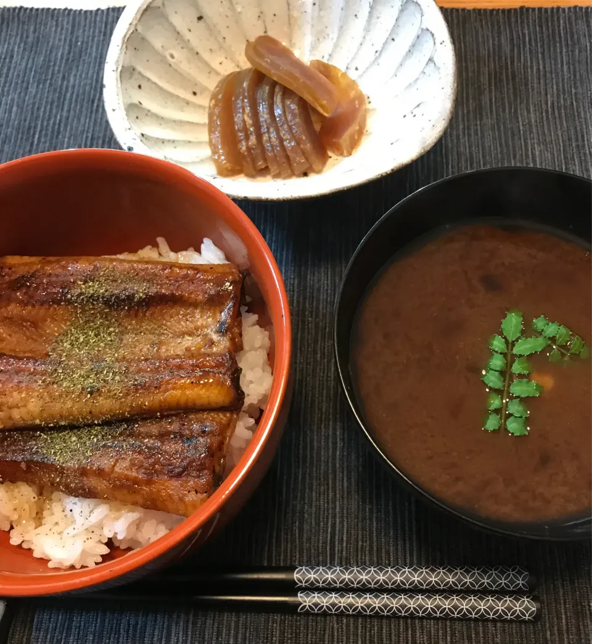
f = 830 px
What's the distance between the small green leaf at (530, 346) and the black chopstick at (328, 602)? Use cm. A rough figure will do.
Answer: 10
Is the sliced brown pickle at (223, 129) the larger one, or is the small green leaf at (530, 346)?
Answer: sliced brown pickle
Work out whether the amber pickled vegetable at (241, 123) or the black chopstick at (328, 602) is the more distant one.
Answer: amber pickled vegetable
